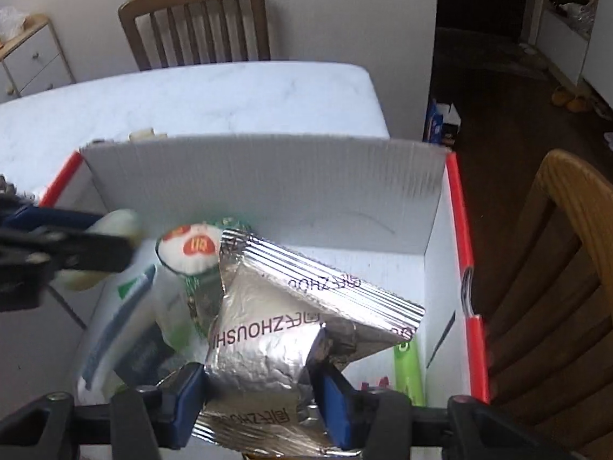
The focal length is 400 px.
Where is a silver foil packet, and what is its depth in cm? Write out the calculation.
Pixel: (291, 313)
Edge pixels: (248, 452), (326, 265)
Size in the image = sqrt((326 - 248)^2 + (452 - 265)^2) = 203 px
True size ≈ 7.6 cm
Distance from the camera = focal length * true size / size in the image = 400 * 7.6 / 203 = 15.0 cm
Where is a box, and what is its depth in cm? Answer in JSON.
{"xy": [378, 210], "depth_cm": 28.5}
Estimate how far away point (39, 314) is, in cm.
25.6
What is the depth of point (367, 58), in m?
1.148
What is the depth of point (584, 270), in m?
1.046
